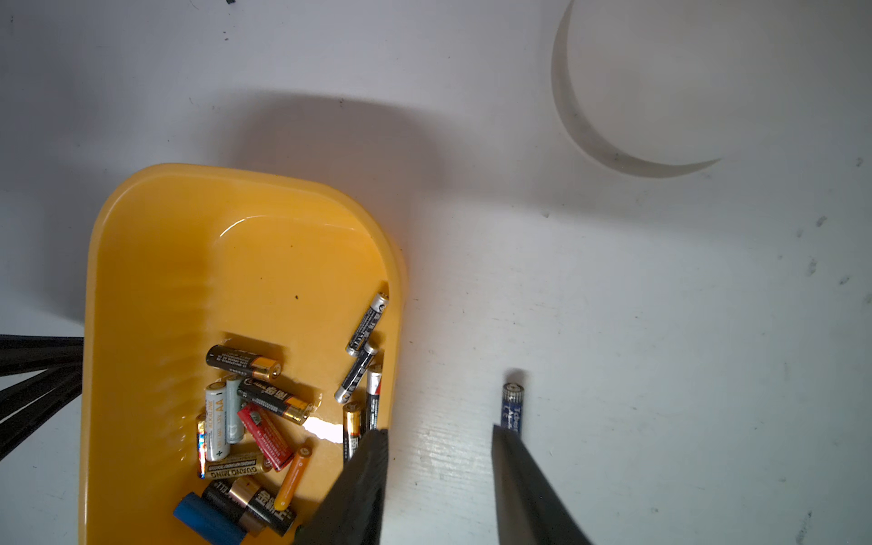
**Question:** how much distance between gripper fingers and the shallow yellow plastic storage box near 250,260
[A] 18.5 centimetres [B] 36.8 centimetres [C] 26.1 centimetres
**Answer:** [A]

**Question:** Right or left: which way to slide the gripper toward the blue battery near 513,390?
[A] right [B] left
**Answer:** [A]

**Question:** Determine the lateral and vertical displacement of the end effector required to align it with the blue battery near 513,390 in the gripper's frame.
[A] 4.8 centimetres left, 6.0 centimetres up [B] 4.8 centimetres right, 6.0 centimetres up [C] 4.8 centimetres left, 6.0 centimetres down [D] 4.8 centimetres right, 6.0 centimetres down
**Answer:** [D]

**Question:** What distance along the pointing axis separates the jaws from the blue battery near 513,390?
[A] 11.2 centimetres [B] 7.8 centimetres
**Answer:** [B]

